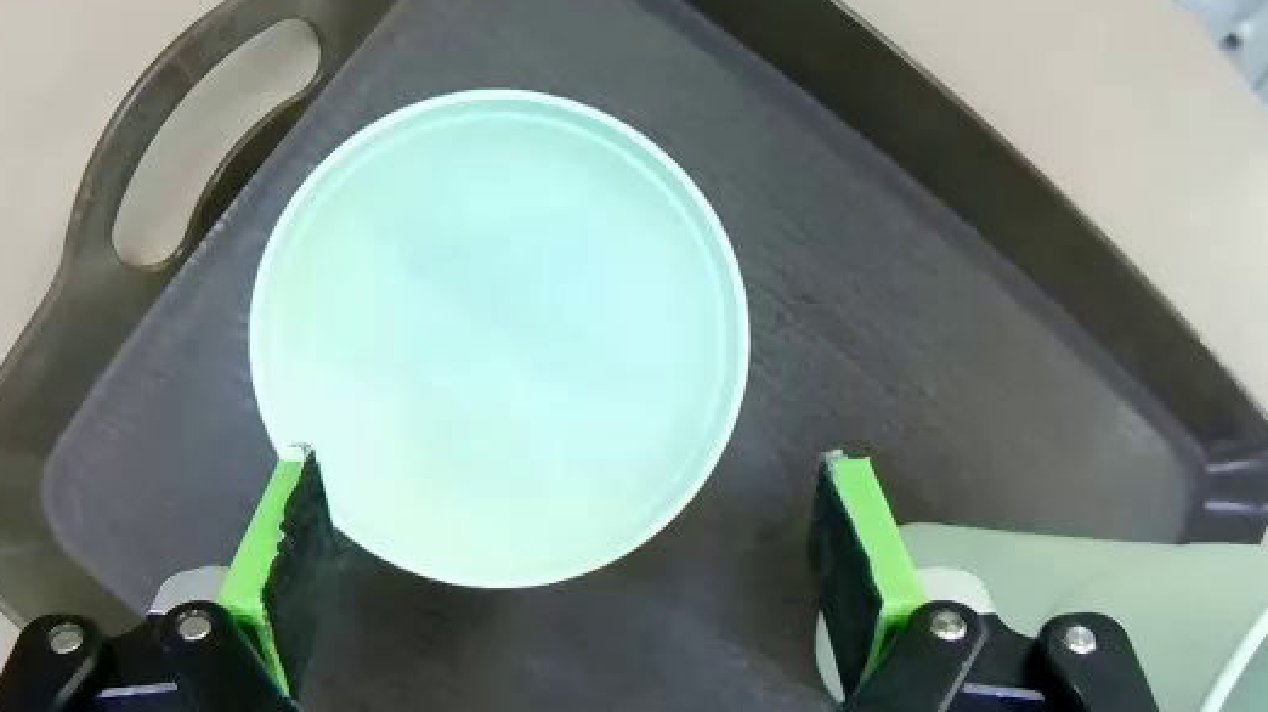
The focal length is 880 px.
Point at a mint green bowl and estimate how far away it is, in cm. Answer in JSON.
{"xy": [504, 329], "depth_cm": 20.4}
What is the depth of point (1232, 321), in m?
0.28
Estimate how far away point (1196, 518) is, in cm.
26.4
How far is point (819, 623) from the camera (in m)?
0.24
